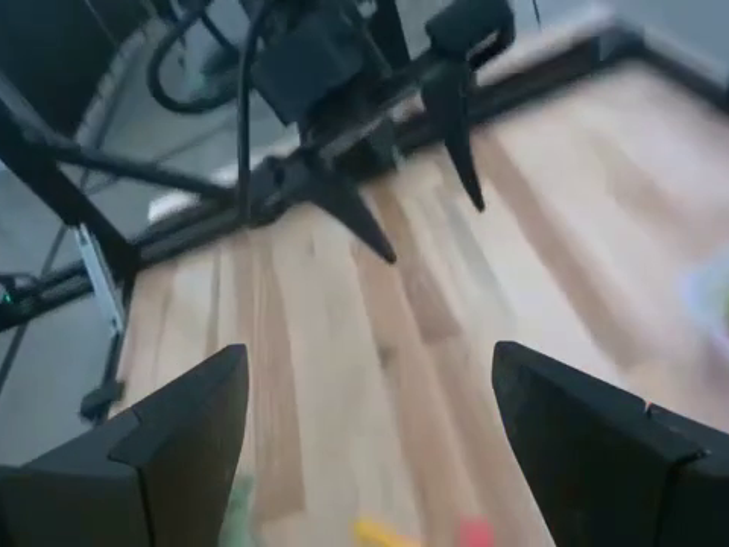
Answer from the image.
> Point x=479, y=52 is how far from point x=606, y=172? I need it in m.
approximately 0.31 m
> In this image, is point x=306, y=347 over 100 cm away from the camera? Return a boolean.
false
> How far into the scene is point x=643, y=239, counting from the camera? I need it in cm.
approximately 46 cm
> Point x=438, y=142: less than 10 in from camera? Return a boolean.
false
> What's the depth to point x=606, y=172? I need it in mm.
approximately 531 mm
